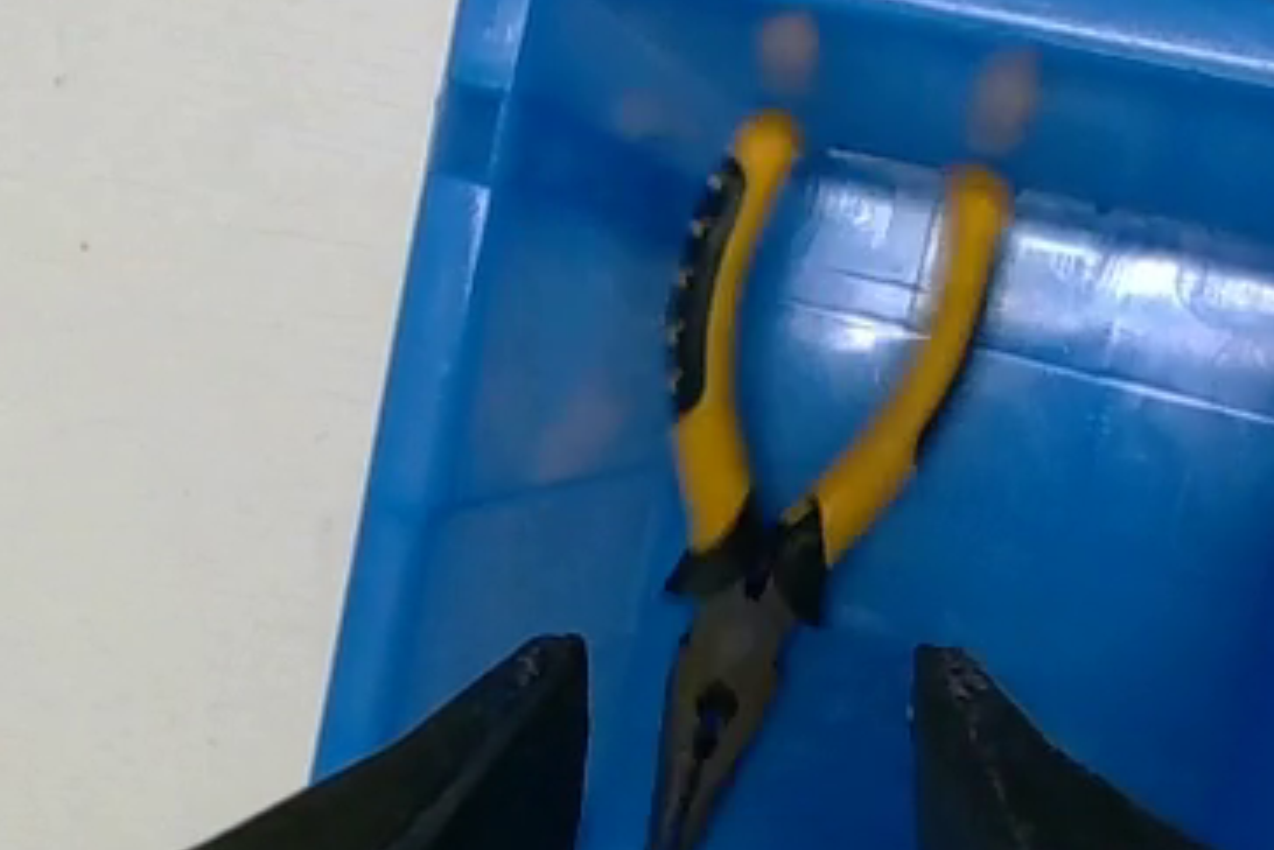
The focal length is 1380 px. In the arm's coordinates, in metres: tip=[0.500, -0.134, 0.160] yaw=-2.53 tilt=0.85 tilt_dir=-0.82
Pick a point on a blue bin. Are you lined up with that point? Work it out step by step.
Blue bin: pixel (418, 438)
Spot straight below the gripper: (876, 569)
Offset right in the picture ≈ -0.053 m
Offset up in the picture ≈ 0.027 m
Picture right, in the arm's axes = (cos(yaw), sin(yaw)) = (cos(-2.53), sin(-2.53)) = (-0.819, -0.574)
Picture up, in the arm's axes = (-sin(yaw), cos(yaw)) = (0.574, -0.819)
Move = offset right × picture right + offset up × picture up = -0.053 × (-0.819, -0.574) + 0.027 × (0.574, -0.819) = (0.059, 0.008) m
Goal = tip + move = (0.500, -0.134) + (0.059, 0.008) = (0.559, -0.126) m
Distance to move = √(0.059² + 0.008²) = 0.060 m
Lined up (within 0.02 m)? 0.060 ≥ 0.02, so no
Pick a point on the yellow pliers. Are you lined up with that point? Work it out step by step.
Yellow pliers: pixel (719, 445)
Spot straight below the gripper: (876, 569)
Offset right in the picture ≈ -0.030 m
Offset up in the picture ≈ 0.026 m
Picture right, in the arm's axes = (cos(yaw), sin(yaw)) = (cos(-2.53), sin(-2.53)) = (-0.819, -0.574)
Picture up, in the arm's axes = (-sin(yaw), cos(yaw)) = (0.574, -0.819)
Move = offset right × picture right + offset up × picture up = -0.030 × (-0.819, -0.574) + 0.026 × (0.574, -0.819) = (0.039, -0.004) m
Goal = tip + move = (0.500, -0.134) + (0.039, -0.004) = (0.539, -0.138) m
Distance to move = √(0.039² + (-0.004)²) = 0.039 m
Lined up (within 0.02 m)? 0.039 ≥ 0.02, so no
